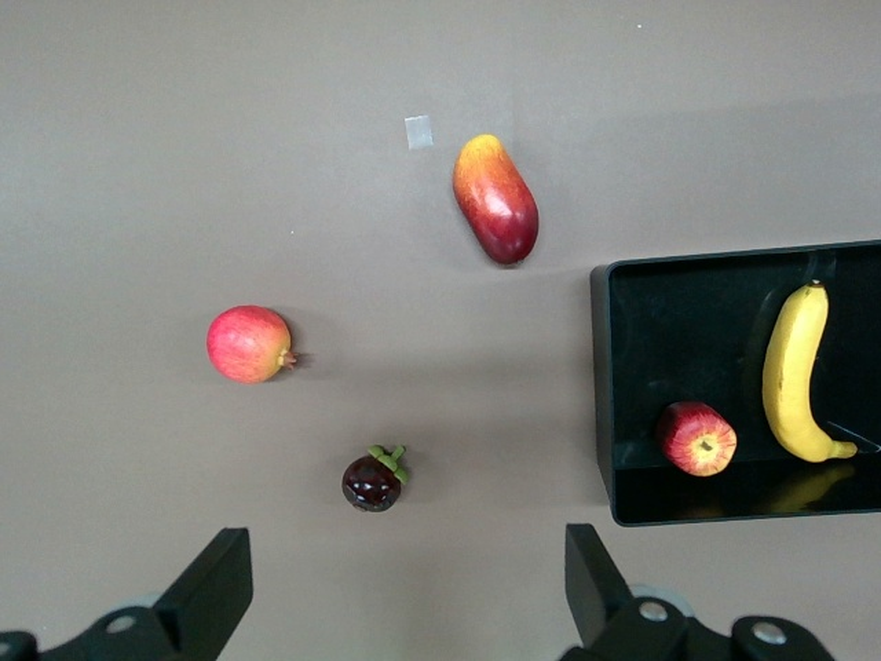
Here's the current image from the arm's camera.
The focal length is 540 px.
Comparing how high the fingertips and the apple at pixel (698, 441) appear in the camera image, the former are lower.
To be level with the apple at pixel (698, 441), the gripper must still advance 338 mm.
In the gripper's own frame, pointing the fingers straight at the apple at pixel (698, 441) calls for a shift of 252 mm right and 68 mm down.
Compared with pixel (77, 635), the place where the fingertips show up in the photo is higher.
